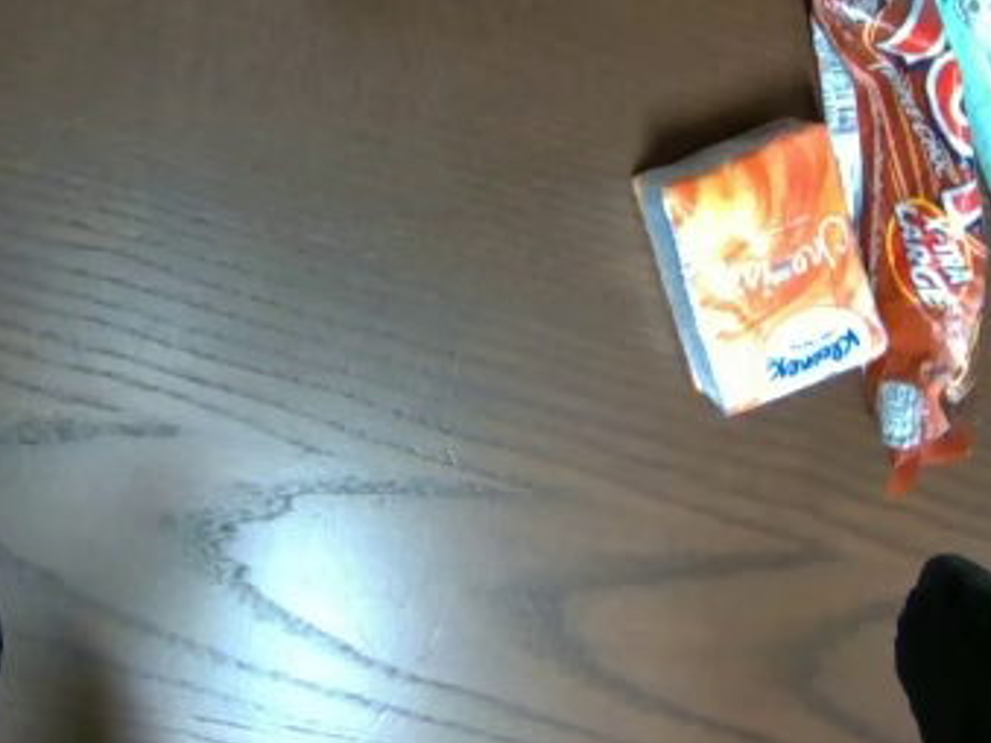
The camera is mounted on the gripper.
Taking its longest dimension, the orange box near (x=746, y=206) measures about 2.9 inches.
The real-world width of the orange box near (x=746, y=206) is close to 2.1 inches.
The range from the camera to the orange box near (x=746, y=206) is 10.2 inches.
